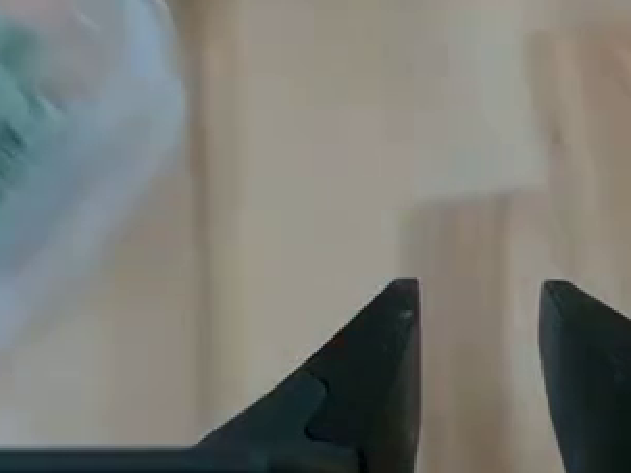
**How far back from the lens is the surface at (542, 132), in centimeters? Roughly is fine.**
about 18 centimeters

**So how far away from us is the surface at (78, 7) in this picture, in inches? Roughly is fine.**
about 9 inches

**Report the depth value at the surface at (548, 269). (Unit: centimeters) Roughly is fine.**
about 17 centimeters

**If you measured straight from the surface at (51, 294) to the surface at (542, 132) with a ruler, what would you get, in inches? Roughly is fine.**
about 6 inches

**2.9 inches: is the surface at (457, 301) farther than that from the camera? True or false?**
true

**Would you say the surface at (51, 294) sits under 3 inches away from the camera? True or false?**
false

